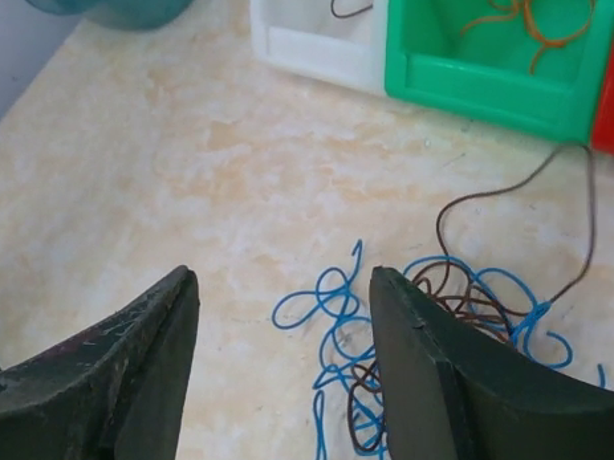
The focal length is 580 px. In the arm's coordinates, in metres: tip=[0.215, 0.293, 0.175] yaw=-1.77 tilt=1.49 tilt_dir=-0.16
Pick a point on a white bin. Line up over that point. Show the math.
White bin: at (314, 44)
Where the gripper would land: (452, 421)
Error right in the image: about -0.040 m
Error up in the image: about 0.232 m
Image right, in the arm's axes = (cos(yaw), sin(yaw)) = (cos(-1.77), sin(-1.77)) = (-0.198, -0.980)
Image up, in the arm's axes = (-sin(yaw), cos(yaw)) = (0.980, -0.198)
Move = error right * image right + error up * image up = -0.040 * (-0.198, -0.980) + 0.232 * (0.980, -0.198) = (0.235, -0.007) m
Goal = tip + move = (0.215, 0.293) + (0.235, -0.007) = (0.450, 0.286) m
Length of the move = sqrt(0.235^2 + (-0.007)^2) = 0.235 m
Lined up before the move (within 0.02 m)? 0.235 >= 0.02, so no
